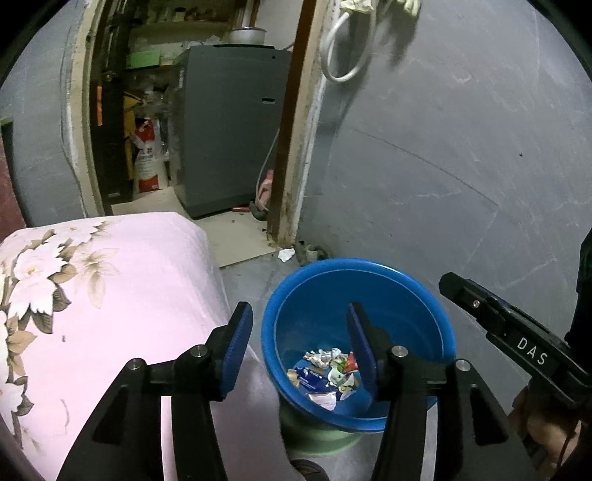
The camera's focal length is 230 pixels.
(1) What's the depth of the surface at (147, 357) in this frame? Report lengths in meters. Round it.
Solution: 0.11m
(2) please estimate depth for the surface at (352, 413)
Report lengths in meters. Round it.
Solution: 0.36m
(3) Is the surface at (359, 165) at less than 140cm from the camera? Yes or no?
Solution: Yes
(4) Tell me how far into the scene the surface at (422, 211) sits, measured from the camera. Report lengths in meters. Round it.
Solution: 0.55m
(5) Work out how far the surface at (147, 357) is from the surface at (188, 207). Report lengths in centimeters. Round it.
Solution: 105cm
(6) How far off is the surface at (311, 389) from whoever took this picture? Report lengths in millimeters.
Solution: 422mm
